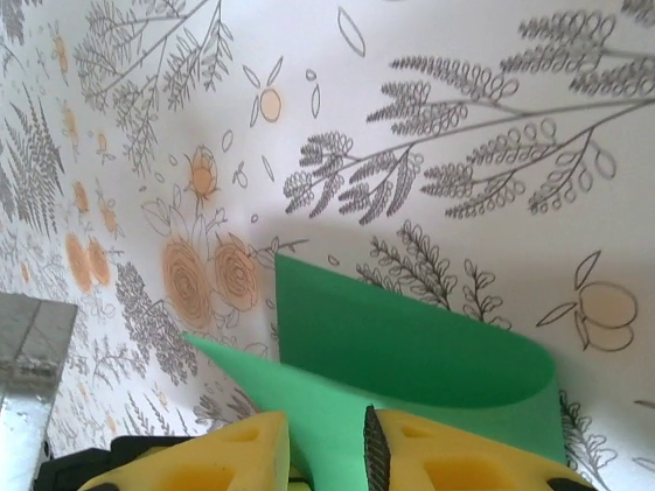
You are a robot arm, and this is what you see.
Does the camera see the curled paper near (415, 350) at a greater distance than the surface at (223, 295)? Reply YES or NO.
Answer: NO
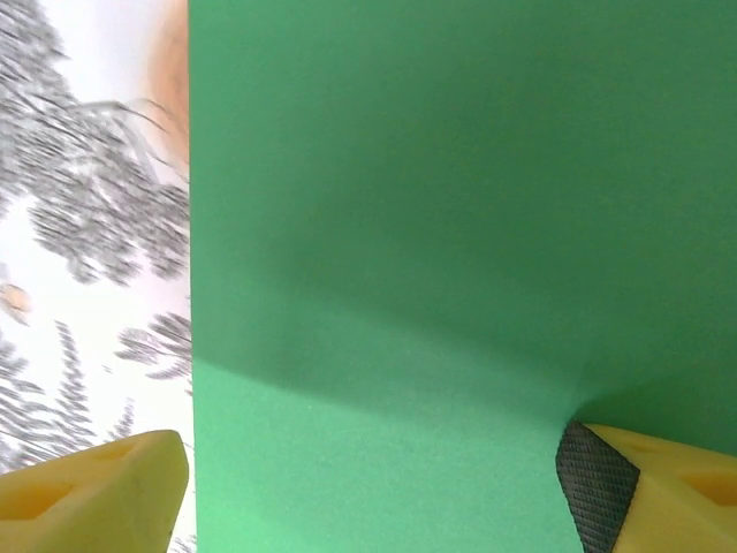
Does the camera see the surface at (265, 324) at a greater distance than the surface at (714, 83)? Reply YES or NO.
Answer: YES
